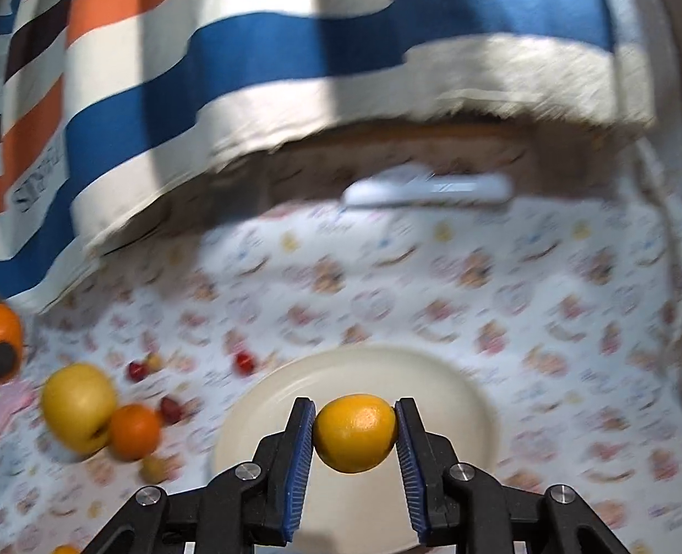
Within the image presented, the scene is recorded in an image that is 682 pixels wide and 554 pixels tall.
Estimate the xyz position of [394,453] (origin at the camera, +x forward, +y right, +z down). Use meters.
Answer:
(0.205, 0.036, 0.118)

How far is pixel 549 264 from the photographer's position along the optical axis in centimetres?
26.5

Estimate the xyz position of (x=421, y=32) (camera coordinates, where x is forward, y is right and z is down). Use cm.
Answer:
(18.8, 5.3, -17.4)

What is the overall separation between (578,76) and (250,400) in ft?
1.133

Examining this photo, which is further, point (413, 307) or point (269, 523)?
point (413, 307)

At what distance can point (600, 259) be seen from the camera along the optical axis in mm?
251

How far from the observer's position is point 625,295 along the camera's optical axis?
9.80 inches

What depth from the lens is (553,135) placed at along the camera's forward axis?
0.256m

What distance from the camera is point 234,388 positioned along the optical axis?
1.023 ft

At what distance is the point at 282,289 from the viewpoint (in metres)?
0.321

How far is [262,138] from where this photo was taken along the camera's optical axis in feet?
0.729

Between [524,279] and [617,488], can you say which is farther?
[524,279]

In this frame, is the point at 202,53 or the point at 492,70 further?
the point at 202,53

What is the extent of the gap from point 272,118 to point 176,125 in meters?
0.099

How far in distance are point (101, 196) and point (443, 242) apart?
0.948ft

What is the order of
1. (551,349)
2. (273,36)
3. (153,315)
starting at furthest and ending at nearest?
1. (153,315)
2. (551,349)
3. (273,36)

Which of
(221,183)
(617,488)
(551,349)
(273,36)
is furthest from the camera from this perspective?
(221,183)

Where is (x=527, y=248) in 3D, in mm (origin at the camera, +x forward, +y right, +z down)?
(264, 161, -29)

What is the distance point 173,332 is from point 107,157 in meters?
0.224

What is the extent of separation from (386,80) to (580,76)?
177 mm

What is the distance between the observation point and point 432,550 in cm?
13.7

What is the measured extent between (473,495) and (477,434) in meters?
0.163

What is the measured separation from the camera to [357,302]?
31.3 cm
